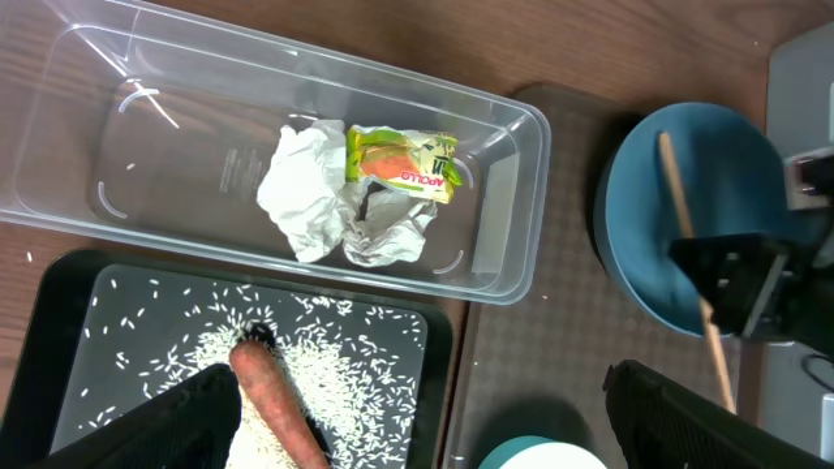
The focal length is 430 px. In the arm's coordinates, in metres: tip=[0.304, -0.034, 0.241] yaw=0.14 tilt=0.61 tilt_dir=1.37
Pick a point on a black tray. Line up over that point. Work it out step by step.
Black tray: pixel (68, 284)
Where the gripper would land: (346, 311)
Error right in the picture ≈ -0.190 m
Error up in the picture ≈ 0.018 m
Picture right, in the arm's axes = (cos(yaw), sin(yaw)) = (cos(0.14), sin(0.14)) = (0.990, 0.140)
Picture up, in the arm's axes = (-sin(yaw), cos(yaw)) = (-0.140, 0.990)
Move = error right · picture right + error up · picture up = -0.190 · (0.990, 0.140) + 0.018 · (-0.140, 0.990) = (-0.191, -0.009) m
Goal = tip + move = (0.304, -0.034) + (-0.191, -0.009) = (0.113, -0.043) m
Distance to move = √((-0.191)² + (-0.009)²) = 0.191 m
Lined up before the move (within 0.02 m)? 0.191 ≥ 0.02, so no
